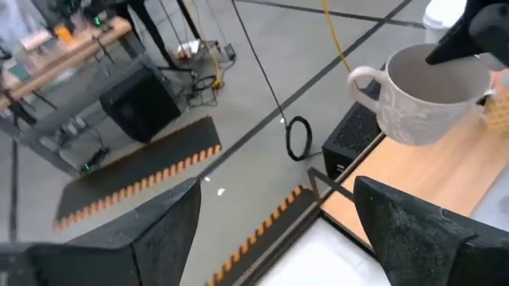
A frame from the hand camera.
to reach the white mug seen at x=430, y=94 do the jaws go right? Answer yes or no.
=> Yes.
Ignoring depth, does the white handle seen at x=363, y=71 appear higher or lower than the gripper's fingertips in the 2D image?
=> In the 2D image, the white handle seen at x=363, y=71 appears higher than the gripper's fingertips.
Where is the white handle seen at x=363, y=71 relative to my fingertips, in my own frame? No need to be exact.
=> The three-part move needed to put the fingertips on the white handle seen at x=363, y=71 is 12 centimetres right, 3 centimetres up and 22 centimetres forward.
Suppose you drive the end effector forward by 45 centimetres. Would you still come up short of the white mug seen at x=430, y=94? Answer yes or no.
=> No.
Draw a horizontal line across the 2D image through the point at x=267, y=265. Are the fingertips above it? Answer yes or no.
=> Yes.
